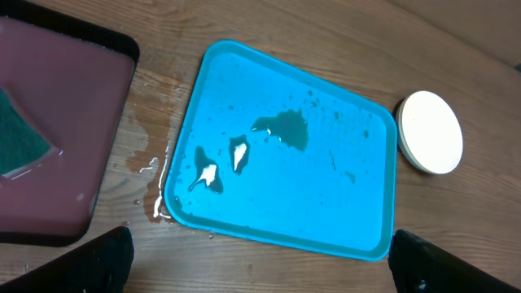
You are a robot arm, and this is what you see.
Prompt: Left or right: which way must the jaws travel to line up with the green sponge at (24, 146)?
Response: Left.

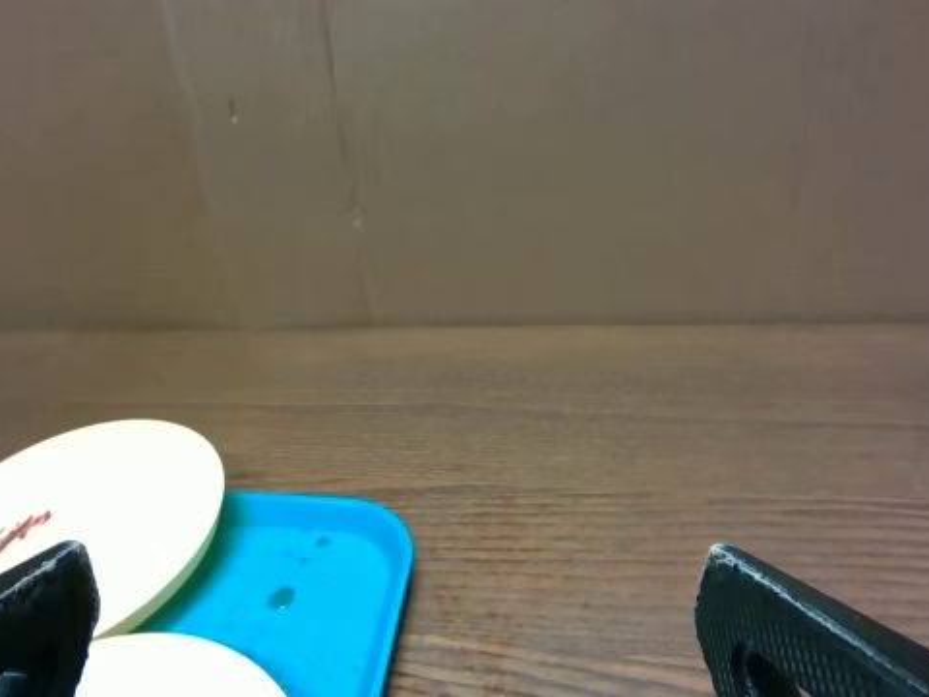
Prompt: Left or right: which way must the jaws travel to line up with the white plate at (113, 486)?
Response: Left.

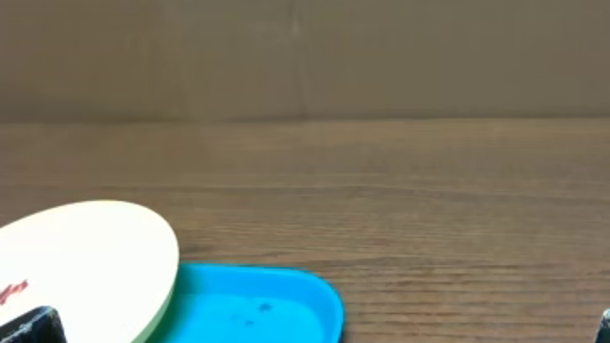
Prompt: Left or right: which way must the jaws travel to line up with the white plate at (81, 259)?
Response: Left.

